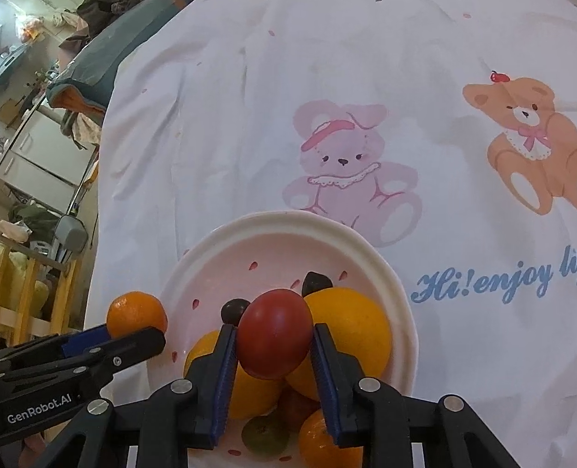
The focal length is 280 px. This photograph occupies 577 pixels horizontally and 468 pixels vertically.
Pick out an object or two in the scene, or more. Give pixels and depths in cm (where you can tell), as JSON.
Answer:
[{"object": "red fruit", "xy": [274, 339], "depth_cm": 10.0}, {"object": "white sheet", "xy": [377, 69], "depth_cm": 24.5}, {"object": "brown bear", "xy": [534, 139]}, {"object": "pink rabbit", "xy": [345, 171], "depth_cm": 22.1}, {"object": "small green fruit", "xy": [265, 434], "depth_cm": 14.2}]

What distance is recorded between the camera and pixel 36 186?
1.589 metres

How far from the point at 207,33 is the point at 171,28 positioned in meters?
0.082

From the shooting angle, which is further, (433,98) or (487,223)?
(433,98)

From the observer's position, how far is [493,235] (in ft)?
0.483

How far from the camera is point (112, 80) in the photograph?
14.25 inches

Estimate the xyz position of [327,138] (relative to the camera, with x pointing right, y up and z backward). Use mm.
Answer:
(35, 85, -242)

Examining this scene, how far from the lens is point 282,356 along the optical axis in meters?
0.100

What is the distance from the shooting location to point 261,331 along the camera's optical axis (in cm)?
10.2

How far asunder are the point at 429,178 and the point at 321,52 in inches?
8.55

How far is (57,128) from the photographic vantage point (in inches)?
69.19

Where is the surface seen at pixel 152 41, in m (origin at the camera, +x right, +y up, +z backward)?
(-0.249, 0.377, -0.406)

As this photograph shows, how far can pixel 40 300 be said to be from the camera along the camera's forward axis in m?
1.198

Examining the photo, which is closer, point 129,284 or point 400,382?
point 400,382

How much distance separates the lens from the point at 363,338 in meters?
0.127

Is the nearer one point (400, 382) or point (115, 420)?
point (115, 420)

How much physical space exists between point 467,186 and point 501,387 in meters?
0.131

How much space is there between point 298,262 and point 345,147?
0.105 meters
